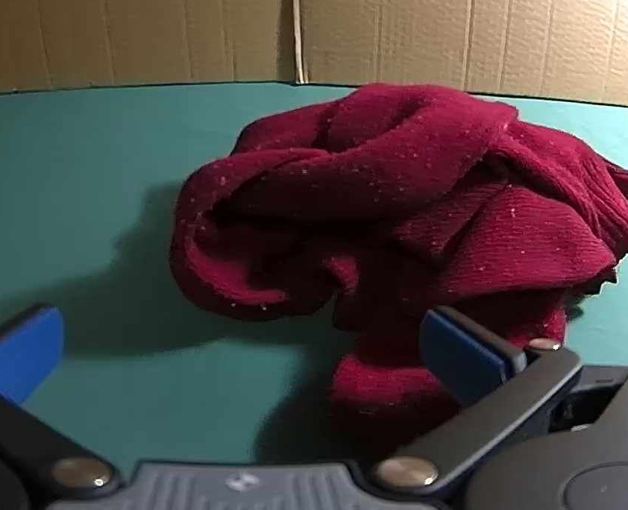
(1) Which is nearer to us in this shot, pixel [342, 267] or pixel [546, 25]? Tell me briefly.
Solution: Pixel [342, 267] is the nearer one.
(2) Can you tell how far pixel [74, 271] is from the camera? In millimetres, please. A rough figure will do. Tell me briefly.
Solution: Depth: 376mm.
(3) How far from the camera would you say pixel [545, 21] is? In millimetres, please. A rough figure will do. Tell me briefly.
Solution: The depth is 504mm.
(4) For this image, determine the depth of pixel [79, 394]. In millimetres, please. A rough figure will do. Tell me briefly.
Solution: Pixel [79, 394] sits about 314mm away.
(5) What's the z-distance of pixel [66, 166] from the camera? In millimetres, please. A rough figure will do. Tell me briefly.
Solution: 454mm from the camera.
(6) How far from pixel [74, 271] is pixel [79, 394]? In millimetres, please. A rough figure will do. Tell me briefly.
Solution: Close to 101mm.
